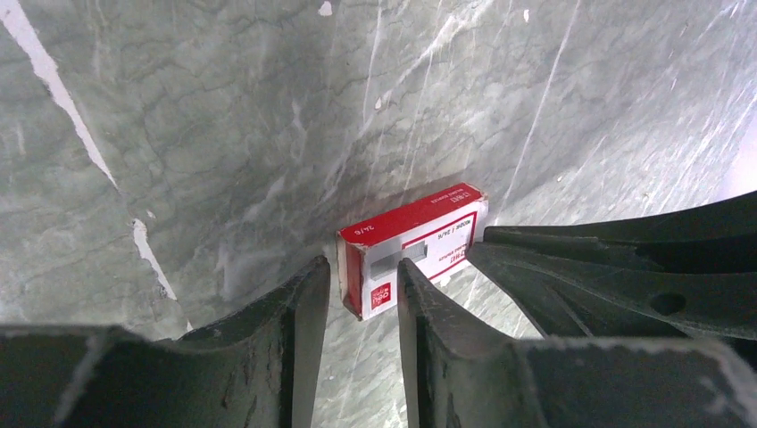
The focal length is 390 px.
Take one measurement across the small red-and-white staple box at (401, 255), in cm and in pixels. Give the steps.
Actual span: about 7.1 cm
Edges: (338, 280), (485, 223)
Span in the image = sqrt((485 - 338)^2 + (280 - 223)^2) = 158 px
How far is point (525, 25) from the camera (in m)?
0.161
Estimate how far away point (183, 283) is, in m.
0.121
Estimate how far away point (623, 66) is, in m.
0.222
